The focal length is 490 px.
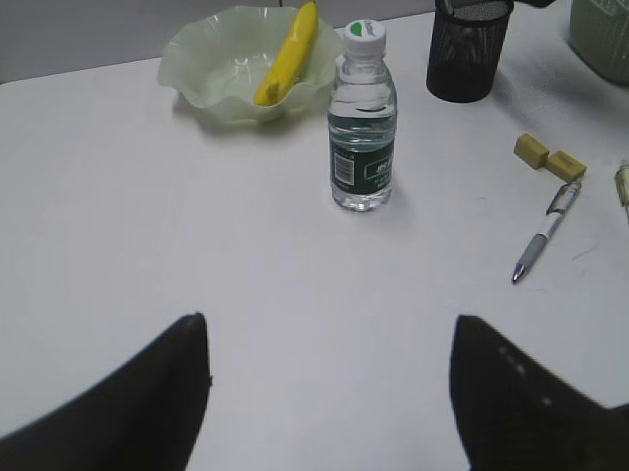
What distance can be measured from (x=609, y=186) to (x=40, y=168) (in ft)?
1.889

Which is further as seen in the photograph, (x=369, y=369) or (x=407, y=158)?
(x=407, y=158)

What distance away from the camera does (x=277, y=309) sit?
40.2 centimetres

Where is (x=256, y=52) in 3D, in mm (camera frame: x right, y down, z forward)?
(-75, -238, 634)

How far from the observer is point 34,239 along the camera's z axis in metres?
0.464

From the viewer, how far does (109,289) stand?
42.3cm

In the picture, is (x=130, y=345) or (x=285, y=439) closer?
(x=285, y=439)

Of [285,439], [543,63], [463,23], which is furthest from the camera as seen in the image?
[543,63]

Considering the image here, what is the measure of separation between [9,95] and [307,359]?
1.723ft

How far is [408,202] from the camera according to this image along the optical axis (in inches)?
18.50

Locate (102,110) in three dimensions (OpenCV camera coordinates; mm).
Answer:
(-254, -150, 589)

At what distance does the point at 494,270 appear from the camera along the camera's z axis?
0.416m

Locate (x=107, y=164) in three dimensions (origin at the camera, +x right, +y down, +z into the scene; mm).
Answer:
(-221, -76, 527)

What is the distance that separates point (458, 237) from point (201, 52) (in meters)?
0.392

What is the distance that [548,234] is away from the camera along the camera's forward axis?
0.430 meters

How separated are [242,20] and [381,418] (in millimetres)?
507

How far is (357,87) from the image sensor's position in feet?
1.233

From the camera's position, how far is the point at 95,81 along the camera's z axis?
63.1 cm

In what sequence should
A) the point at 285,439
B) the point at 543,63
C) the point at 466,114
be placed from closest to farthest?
the point at 285,439, the point at 466,114, the point at 543,63

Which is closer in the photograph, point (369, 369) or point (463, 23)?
point (369, 369)

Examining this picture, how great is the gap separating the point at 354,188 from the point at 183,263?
0.544ft

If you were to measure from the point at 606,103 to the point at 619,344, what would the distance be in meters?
0.308

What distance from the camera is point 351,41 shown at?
352mm
